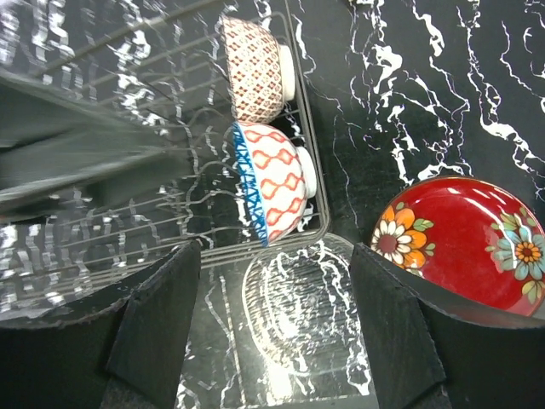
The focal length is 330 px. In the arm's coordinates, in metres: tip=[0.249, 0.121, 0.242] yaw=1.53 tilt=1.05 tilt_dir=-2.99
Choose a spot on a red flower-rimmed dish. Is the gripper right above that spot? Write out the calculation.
Red flower-rimmed dish: pixel (461, 233)
Where the gripper would land: (342, 255)
Gap right in the image ≈ 0.119 m
Gap up in the image ≈ 0.020 m
Image right, in the arm's axes = (cos(yaw), sin(yaw)) = (cos(1.53), sin(1.53)) = (0.041, 0.999)
Image up, in the arm's axes = (-sin(yaw), cos(yaw)) = (-0.999, 0.041)
Move = gap right · image right + gap up · image up = 0.119 · (0.041, 0.999) + 0.020 · (-0.999, 0.041) = (-0.015, 0.120) m
Target = tip + move = (0.249, 0.121) + (-0.015, 0.120) = (0.234, 0.241) m
Length of the move = √((-0.015)² + 0.120²) = 0.121 m
Lined up (within 0.02 m)? 0.121 ≥ 0.02, so no
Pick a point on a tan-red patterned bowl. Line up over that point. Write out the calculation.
Tan-red patterned bowl: pixel (260, 64)
Where the gripper would land: (342, 255)
Gap right in the image ≈ -0.049 m
Gap up in the image ≈ 0.166 m
Image right, in the arm's axes = (cos(yaw), sin(yaw)) = (cos(1.53), sin(1.53)) = (0.041, 0.999)
Image up, in the arm's axes = (-sin(yaw), cos(yaw)) = (-0.999, 0.041)
Move = gap right · image right + gap up · image up = -0.049 · (0.041, 0.999) + 0.166 · (-0.999, 0.041) = (-0.168, -0.042) m
Target = tip + move = (0.249, 0.121) + (-0.168, -0.042) = (0.081, 0.079) m
Length of the move = √((-0.168)² + (-0.042)²) = 0.173 m
Lined up before the move (within 0.02 m)? 0.173 ≥ 0.02, so no
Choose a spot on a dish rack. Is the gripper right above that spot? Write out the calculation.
Dish rack: pixel (173, 89)
Where the gripper would land: (342, 255)
Gap right in the image ≈ -0.222 m
Gap up in the image ≈ 0.229 m
Image right, in the arm's axes = (cos(yaw), sin(yaw)) = (cos(1.53), sin(1.53)) = (0.041, 0.999)
Image up, in the arm's axes = (-sin(yaw), cos(yaw)) = (-0.999, 0.041)
Move = gap right · image right + gap up · image up = -0.222 · (0.041, 0.999) + 0.229 · (-0.999, 0.041) = (-0.238, -0.212) m
Target = tip + move = (0.249, 0.121) + (-0.238, -0.212) = (0.011, -0.091) m
Length of the move = √((-0.238)² + (-0.212)²) = 0.319 m
Lined up (within 0.02 m)? 0.319 ≥ 0.02, so no
